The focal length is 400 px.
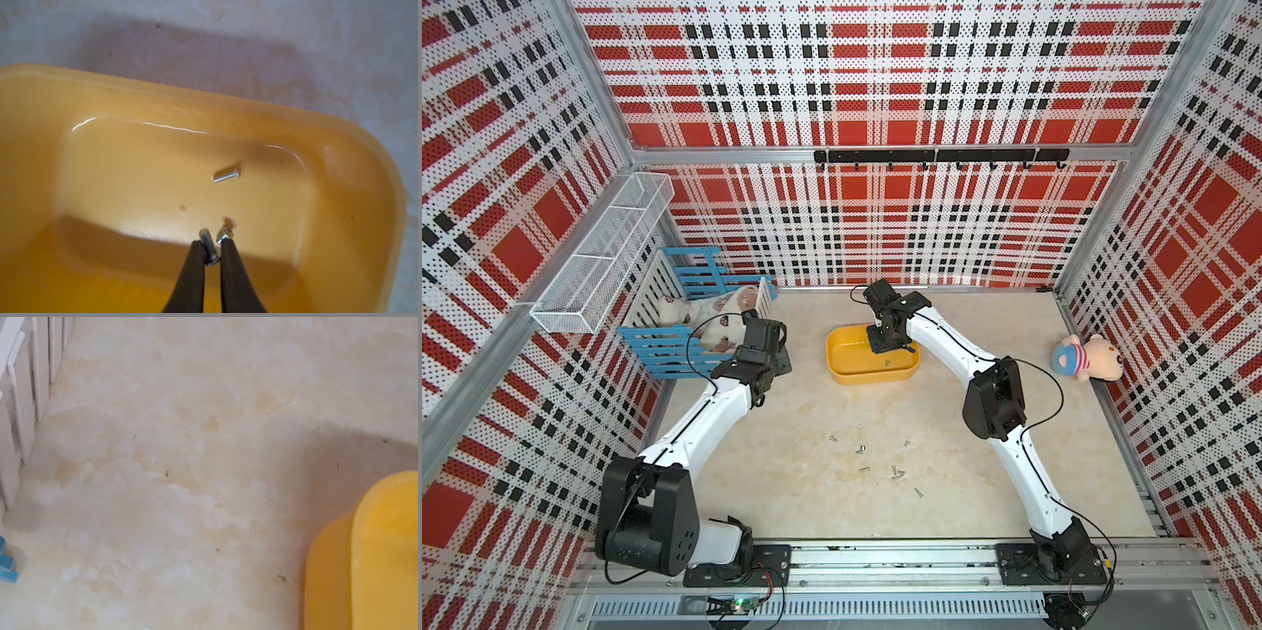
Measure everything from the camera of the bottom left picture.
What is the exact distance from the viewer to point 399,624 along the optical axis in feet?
1.001

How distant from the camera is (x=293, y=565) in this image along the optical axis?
298 millimetres

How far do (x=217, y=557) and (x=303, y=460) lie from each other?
0.330 ft

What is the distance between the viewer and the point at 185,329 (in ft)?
1.120

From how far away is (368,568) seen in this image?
0.312 metres

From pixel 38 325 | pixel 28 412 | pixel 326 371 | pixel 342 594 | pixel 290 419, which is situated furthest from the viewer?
pixel 326 371

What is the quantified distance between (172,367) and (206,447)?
0.067m

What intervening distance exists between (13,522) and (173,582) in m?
0.110

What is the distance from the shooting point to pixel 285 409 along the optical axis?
1.130ft

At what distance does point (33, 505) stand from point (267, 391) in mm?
199

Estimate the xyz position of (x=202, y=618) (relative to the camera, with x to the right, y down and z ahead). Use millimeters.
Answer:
(-5, 86, 261)

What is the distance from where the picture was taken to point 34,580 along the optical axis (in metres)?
0.228

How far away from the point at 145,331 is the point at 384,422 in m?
0.197

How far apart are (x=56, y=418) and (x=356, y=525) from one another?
193 mm

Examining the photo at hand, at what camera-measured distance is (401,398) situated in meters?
0.388

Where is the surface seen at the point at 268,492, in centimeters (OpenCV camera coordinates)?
(3.7, 1.4, 31.2)

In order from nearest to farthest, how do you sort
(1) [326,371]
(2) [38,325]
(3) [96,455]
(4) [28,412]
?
1. (2) [38,325]
2. (4) [28,412]
3. (3) [96,455]
4. (1) [326,371]

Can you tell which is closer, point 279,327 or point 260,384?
point 260,384

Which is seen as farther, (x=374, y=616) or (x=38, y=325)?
(x=374, y=616)

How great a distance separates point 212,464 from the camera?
30.5 centimetres

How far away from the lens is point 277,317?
378 mm

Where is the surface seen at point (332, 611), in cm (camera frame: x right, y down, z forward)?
(6.2, 7.0, 24.3)

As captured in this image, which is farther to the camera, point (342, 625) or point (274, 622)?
point (274, 622)
